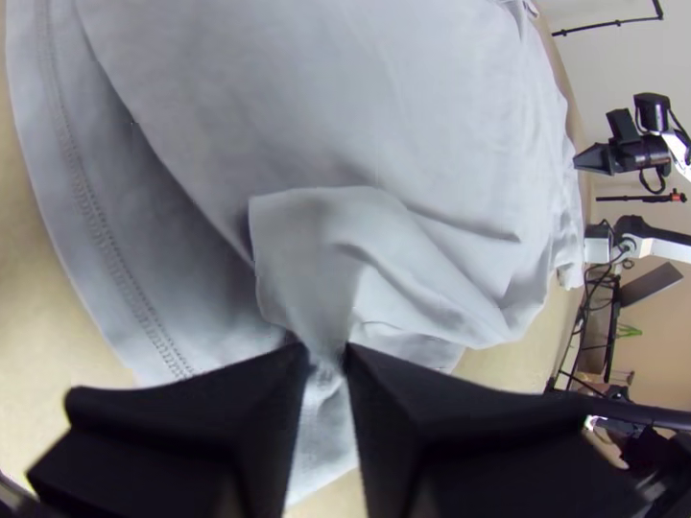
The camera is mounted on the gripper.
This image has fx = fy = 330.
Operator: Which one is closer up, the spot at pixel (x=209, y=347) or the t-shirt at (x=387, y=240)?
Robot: spot at pixel (x=209, y=347)
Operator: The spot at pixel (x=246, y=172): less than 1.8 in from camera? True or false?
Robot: False.
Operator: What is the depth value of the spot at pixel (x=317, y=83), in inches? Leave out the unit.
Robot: 5.1
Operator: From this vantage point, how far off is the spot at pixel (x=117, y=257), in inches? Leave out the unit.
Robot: 3.3
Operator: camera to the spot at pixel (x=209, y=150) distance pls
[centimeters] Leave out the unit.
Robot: 10.2
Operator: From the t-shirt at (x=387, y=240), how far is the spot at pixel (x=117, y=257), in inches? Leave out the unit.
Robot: 4.1
